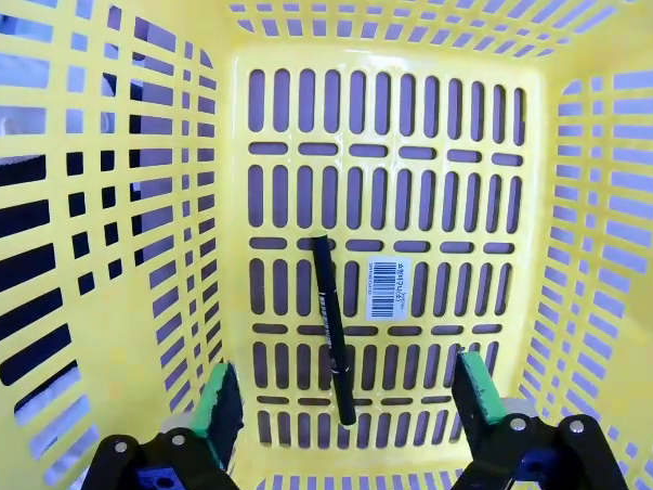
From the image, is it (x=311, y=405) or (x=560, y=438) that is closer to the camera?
(x=560, y=438)

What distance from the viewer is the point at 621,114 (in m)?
0.14

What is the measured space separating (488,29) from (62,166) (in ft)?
0.59

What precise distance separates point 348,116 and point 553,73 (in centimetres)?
12.4

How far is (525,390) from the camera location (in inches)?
8.85

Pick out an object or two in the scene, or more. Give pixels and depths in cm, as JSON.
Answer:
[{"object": "white barcode label", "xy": [384, 291], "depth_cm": 22.8}, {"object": "pen", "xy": [331, 327], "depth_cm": 22.1}]

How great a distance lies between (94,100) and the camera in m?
0.10

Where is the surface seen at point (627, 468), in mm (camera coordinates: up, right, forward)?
(-107, 144, 124)

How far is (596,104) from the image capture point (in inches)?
6.25

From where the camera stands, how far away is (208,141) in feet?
0.61

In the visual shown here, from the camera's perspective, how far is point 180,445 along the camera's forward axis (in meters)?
0.09

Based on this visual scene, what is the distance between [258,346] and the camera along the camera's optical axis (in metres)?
0.24

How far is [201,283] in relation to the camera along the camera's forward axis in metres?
0.19

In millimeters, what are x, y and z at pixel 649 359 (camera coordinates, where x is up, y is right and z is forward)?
(-51, 143, 126)

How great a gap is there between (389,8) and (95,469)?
19.4 centimetres

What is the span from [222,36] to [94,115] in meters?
0.10

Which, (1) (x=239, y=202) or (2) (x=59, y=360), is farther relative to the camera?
(1) (x=239, y=202)

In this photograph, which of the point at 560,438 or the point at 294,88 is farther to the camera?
the point at 294,88
